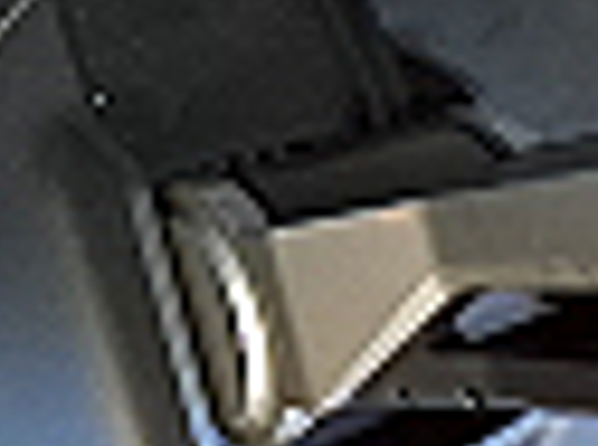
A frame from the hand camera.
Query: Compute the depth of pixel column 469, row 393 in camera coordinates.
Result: The depth is 29.4 centimeters.
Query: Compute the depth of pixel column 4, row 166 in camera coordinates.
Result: The depth is 39.7 centimeters.
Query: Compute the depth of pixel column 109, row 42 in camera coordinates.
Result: The depth is 47.0 centimeters.
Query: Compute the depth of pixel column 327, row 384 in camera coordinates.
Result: The depth is 32.8 centimeters.
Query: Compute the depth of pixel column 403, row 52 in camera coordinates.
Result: The depth is 52.8 centimeters.
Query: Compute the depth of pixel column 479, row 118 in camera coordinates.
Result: The depth is 44.8 centimeters.
